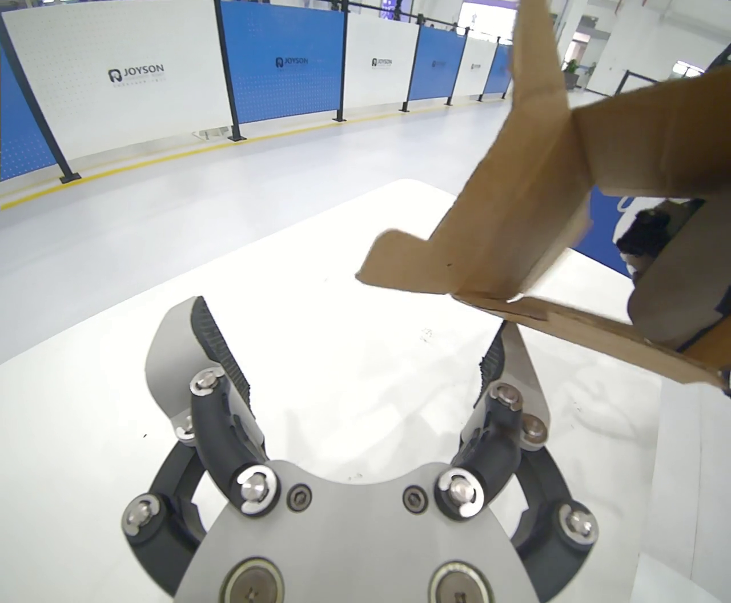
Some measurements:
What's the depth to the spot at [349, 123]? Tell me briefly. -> Maybe 3325 mm.
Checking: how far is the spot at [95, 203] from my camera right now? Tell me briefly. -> 1660 mm or so.
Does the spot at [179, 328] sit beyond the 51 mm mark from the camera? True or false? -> True
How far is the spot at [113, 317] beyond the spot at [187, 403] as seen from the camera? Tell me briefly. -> Something like 242 mm.
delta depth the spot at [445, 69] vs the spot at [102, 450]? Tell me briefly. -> About 3730 mm.
